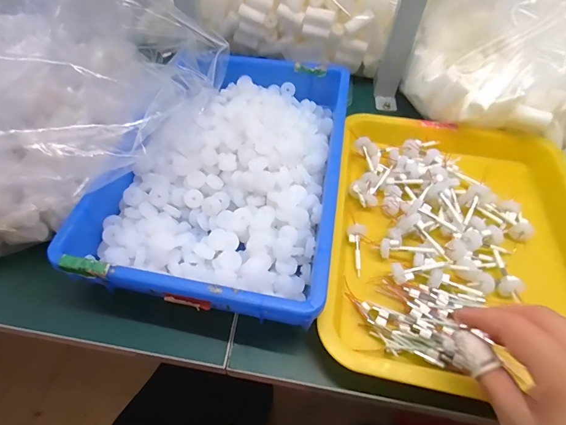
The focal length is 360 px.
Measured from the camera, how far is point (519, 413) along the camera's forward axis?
225 millimetres

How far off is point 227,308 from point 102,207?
16.7 centimetres

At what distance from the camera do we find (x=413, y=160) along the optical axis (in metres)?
0.436

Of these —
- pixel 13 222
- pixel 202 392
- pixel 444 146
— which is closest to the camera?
pixel 13 222

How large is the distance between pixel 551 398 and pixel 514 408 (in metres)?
0.026

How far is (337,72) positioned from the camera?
1.624 feet

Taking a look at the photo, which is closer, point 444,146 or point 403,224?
point 403,224

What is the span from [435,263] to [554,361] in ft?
0.506

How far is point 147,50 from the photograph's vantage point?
0.436 meters

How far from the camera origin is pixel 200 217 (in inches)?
15.08

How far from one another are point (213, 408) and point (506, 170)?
19.82 inches

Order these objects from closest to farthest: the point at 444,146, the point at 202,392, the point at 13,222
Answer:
the point at 13,222
the point at 444,146
the point at 202,392

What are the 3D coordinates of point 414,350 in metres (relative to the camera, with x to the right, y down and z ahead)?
(0.110, 0.117, 0.316)

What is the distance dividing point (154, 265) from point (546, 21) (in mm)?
507

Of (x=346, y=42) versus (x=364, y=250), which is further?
(x=346, y=42)

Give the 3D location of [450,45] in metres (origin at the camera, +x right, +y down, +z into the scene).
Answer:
(0.211, -0.212, 0.480)

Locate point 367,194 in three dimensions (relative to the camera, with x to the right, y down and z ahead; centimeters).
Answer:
(9.2, -1.9, 41.1)

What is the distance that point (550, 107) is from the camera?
45.8 cm

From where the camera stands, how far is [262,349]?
32.5cm

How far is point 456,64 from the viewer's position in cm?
45.6

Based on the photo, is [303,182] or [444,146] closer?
[303,182]

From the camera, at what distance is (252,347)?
323 mm

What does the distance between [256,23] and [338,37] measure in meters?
0.122
